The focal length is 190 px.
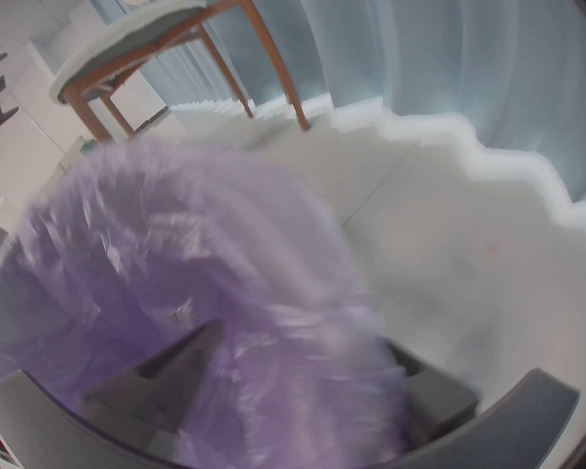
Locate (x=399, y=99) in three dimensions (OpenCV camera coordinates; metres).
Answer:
(0.232, -0.281, 0.309)

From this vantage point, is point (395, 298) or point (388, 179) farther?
point (388, 179)

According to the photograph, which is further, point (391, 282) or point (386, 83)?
point (386, 83)

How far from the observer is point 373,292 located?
0.791 feet

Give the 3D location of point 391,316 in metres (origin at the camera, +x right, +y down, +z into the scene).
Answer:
(0.130, 0.106, 0.217)

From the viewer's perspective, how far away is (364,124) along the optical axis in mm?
443

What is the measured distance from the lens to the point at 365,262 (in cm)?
26.6

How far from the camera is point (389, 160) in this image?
0.350 meters

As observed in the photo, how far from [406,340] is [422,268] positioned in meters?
0.101

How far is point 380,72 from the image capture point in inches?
13.45

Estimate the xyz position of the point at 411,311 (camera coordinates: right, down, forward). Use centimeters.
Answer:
(15.5, 10.0, 21.1)

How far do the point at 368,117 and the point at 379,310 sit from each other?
49.6 cm

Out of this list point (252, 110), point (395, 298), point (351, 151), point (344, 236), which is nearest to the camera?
point (395, 298)

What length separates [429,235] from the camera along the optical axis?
0.250 meters

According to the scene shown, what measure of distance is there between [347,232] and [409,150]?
0.816ft

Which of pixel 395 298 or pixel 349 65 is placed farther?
pixel 349 65

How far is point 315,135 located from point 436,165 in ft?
1.037

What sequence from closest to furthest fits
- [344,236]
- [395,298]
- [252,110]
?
[395,298] → [344,236] → [252,110]

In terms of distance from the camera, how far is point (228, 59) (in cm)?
49.0

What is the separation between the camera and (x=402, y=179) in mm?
315

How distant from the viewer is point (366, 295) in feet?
0.779

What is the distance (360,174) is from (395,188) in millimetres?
76

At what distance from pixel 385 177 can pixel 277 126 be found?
433mm
